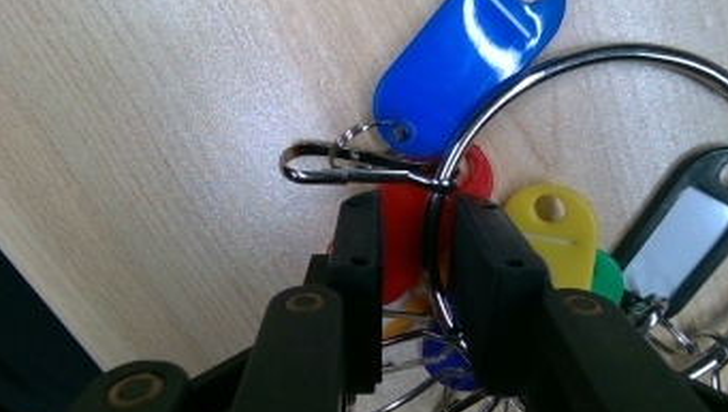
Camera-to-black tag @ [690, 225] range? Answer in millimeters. 102 mm.
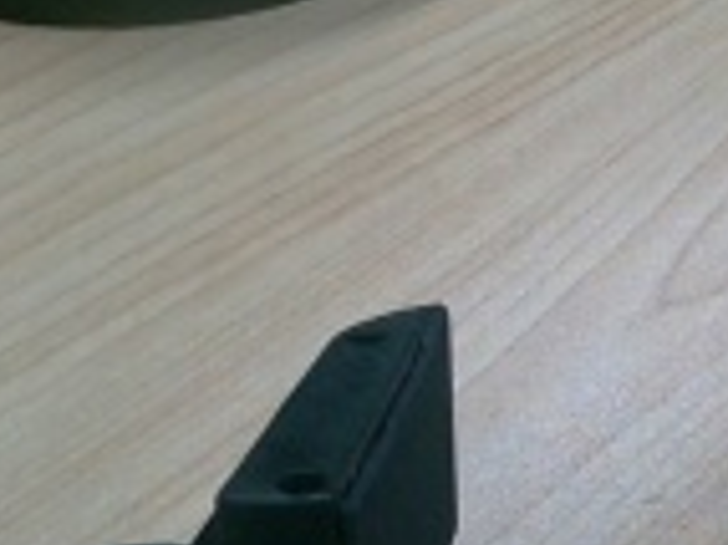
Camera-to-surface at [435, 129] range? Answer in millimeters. 188 mm.
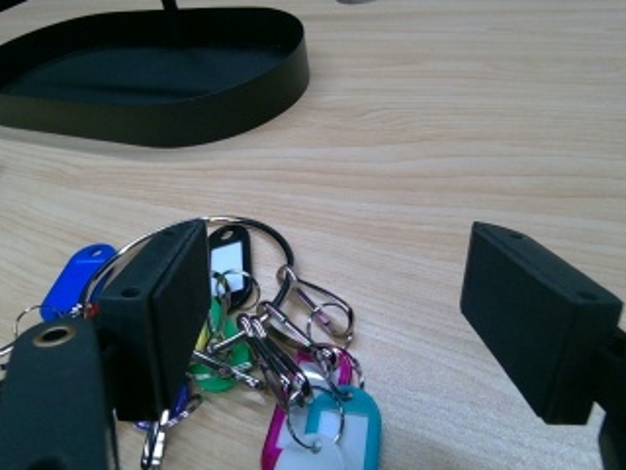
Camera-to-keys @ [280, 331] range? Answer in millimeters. 146 mm.
